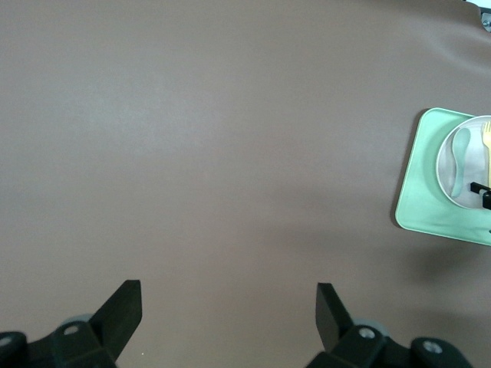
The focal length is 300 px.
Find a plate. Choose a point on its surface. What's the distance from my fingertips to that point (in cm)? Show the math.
Where the fingertips would meet: at (229, 299), depth ~ 16.4 cm
Plate: at (476, 160), depth ~ 62.9 cm
Ahead = object depth - fingertip depth = 62.9 - 16.4 = 46.5 cm
Right of the fingertips ~ 49.9 cm
Down from the fingertips ~ -11.9 cm
Straight-line distance = sqrt(ahead**2 + right**2 + down**2) = sqrt(46.5**2 + 49.9**2 + (-11.9)**2) = 69.2 cm
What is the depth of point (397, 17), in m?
0.60
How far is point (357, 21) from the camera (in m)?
0.60
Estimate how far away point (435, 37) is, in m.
0.61
